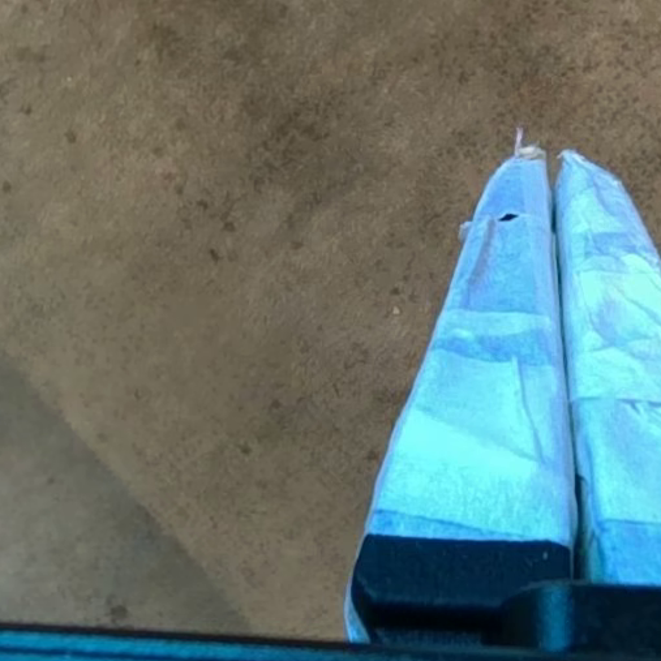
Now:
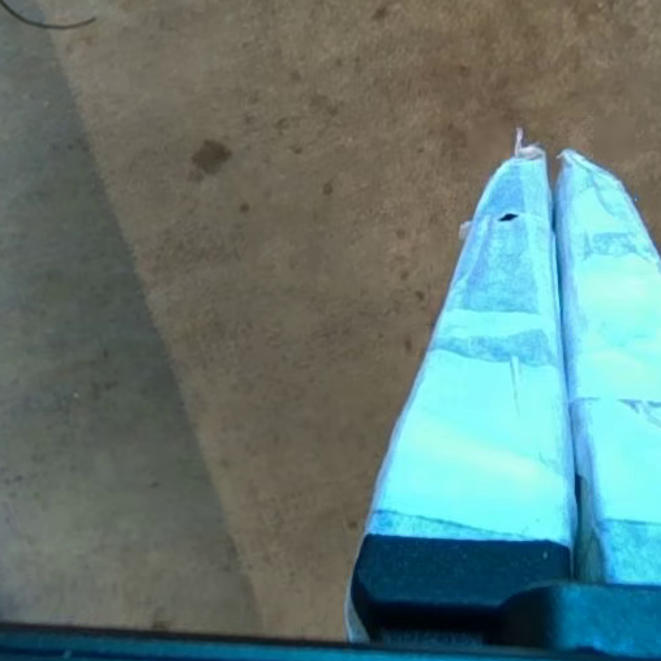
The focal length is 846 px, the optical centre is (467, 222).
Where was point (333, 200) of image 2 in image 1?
[81, 145]
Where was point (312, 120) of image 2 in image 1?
[26, 76]
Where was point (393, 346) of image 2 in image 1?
[200, 264]
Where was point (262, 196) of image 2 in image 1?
[16, 168]
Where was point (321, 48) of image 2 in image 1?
[2, 2]
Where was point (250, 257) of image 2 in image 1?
[33, 231]
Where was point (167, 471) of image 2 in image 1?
[55, 464]
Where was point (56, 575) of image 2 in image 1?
[4, 598]
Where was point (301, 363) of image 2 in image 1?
[126, 314]
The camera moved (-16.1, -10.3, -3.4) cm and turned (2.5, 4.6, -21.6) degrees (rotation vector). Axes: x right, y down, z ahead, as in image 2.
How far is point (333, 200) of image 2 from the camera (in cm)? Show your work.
In image 1: (81, 145)
Lens distortion: small
Without the rotation = (81, 145) rotated by (-2.5, -4.6, 21.6) degrees = (52, 25)
Disparity in x = 52 - 333 = -281 px
Pixels from centre = 52 - 467 = -415 px
Depth = (focal length × move right - pixels from centre × move ahead) / disparity = (846 × (-16.1) - (-415) × (-3.4)) / (-281) = (-13620.6 - 1411) / (-281) = -15031.6 / (-281) = 53.5 cm
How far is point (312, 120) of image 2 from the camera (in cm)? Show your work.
In image 1: (26, 76)
Lens distortion: small
Without the rotation = (26, 76) rotated by (-2.5, -4.6, 21.6) degrees = (25, -62)
Disparity in x = 25 - 312 = -287 px
Pixels from centre = 25 - 467 = -442 px
Depth = (focal length × move right - pixels from centre × move ahead) / disparity = (846 × (-16.1) - (-442) × (-3.4)) / (-287) = (-13620.6 - 1502.8) / (-287) = -15123.4 / (-287) = 52.7 cm
